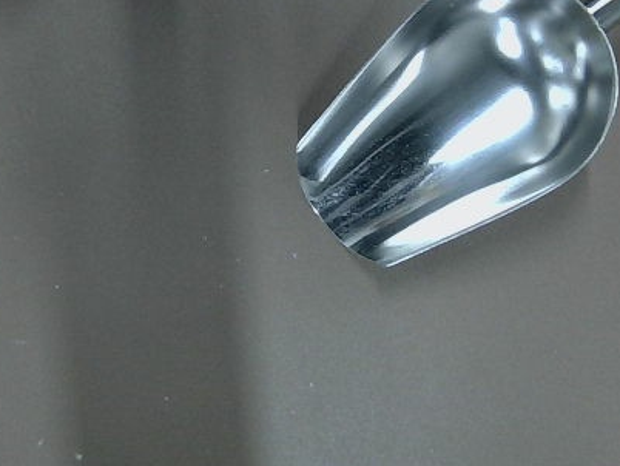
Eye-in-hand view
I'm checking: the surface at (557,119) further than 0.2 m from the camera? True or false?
true
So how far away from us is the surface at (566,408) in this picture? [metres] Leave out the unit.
0.347
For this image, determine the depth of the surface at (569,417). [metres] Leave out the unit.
0.348
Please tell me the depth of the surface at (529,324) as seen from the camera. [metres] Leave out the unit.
0.344
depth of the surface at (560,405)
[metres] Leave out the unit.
0.347
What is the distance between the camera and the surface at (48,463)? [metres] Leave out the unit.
0.363
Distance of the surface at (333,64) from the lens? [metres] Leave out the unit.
0.338
